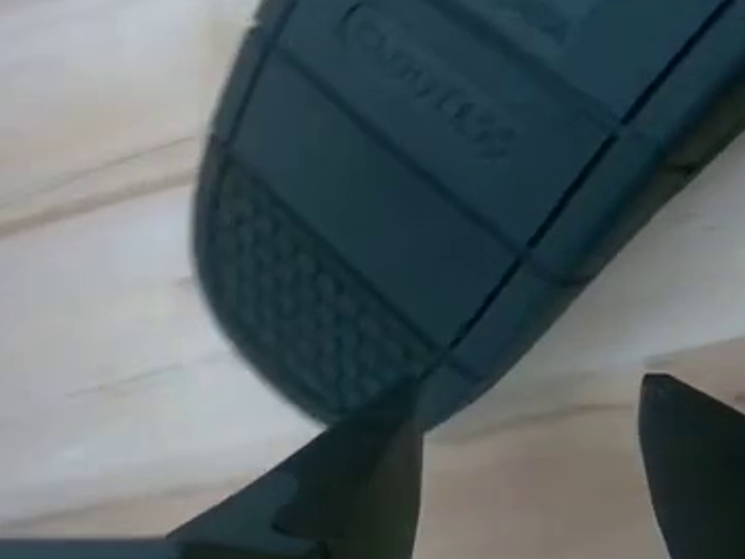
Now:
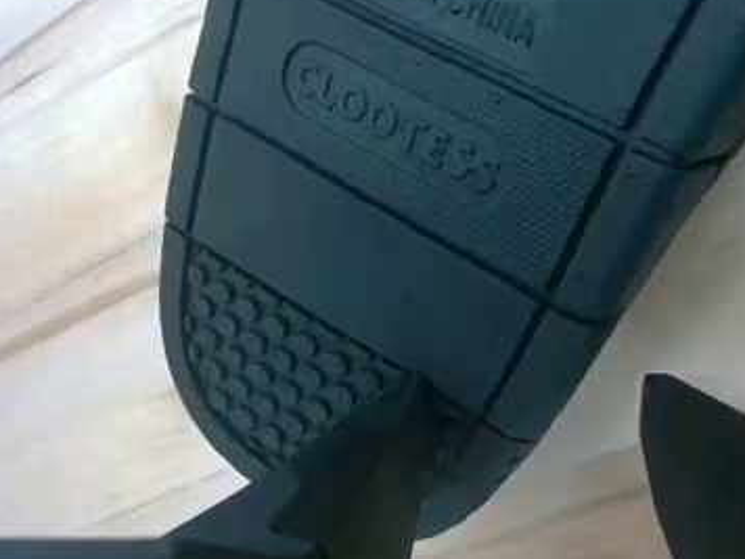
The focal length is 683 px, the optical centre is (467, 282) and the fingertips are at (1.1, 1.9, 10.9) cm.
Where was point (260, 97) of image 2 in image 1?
[317, 40]
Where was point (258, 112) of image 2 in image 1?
[312, 52]
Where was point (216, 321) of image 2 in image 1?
[240, 230]
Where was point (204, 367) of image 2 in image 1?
[223, 269]
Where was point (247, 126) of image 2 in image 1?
[298, 62]
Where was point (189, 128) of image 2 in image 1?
[247, 55]
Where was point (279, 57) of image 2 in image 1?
[342, 9]
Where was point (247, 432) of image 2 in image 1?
[251, 328]
